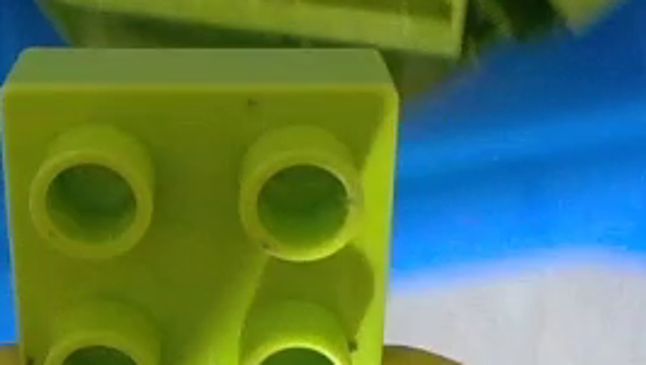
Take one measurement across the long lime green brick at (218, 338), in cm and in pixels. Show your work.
Physical size: about 2.9 cm
Edge pixels: (20, 338), (380, 338)
Size in the image = 380 - 20 = 360 px
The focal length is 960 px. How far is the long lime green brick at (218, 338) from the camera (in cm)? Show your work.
Distance = focal length * physical size / size in the image = 960 * 2.9 / 360 = 7.7 cm
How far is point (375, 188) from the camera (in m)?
0.074
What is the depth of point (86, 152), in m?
0.070
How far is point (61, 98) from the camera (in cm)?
7.2
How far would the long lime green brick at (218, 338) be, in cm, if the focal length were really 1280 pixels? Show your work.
Distance = focal length * physical size / size in the image = 1280 * 2.9 / 360 = 10.3 cm
